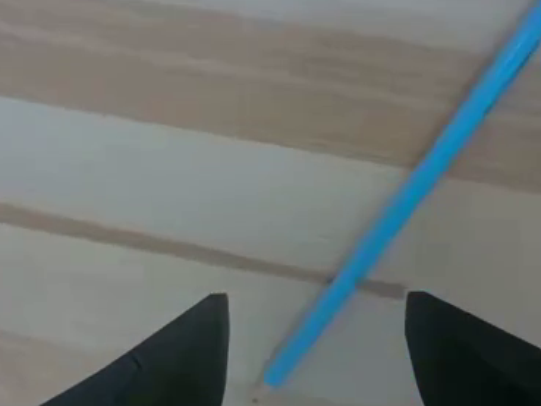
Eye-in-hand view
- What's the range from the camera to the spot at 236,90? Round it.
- 15 cm
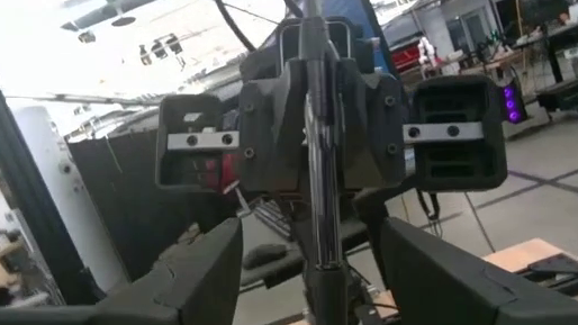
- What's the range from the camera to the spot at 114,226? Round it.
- 366 cm
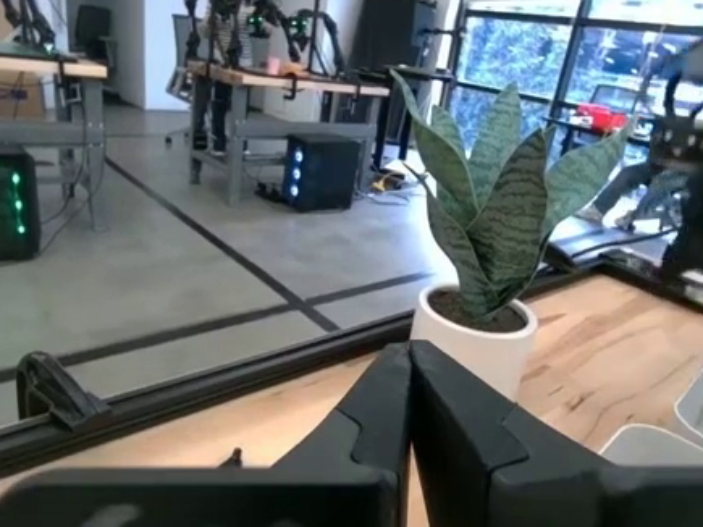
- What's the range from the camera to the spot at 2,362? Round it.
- 167 cm
